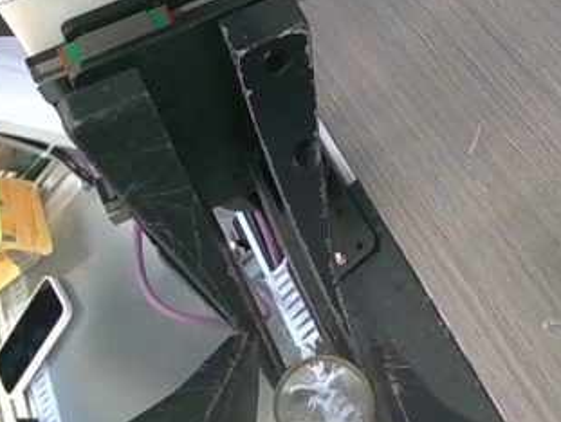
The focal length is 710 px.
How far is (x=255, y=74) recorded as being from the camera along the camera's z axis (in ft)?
0.602

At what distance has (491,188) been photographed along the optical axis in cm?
53.1

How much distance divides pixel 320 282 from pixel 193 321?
0.479m

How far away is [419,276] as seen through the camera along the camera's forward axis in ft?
1.814

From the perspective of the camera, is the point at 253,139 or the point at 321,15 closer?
the point at 253,139

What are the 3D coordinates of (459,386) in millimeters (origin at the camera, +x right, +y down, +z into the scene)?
(132, 130, 507)

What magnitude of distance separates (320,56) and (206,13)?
0.517 m

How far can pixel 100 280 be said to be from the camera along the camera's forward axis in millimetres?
825

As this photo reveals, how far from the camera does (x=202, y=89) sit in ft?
0.655

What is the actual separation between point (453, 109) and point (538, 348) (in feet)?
0.677

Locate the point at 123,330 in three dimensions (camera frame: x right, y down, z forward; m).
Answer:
(-0.170, 0.132, 0.773)

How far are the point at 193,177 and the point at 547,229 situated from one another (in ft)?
1.131

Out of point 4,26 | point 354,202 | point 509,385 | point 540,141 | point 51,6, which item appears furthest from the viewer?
point 354,202

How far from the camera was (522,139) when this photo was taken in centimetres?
52.5

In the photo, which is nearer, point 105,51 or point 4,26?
point 105,51

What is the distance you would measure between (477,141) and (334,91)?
163mm

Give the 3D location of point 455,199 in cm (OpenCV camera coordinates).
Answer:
(13.7, -0.9, 55.0)

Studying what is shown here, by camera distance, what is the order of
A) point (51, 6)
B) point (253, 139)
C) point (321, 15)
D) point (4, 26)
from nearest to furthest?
point (51, 6)
point (253, 139)
point (4, 26)
point (321, 15)

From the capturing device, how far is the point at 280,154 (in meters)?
0.201

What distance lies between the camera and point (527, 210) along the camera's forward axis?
0.507m

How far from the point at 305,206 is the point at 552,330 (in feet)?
1.080

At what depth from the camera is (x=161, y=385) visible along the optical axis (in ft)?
2.342
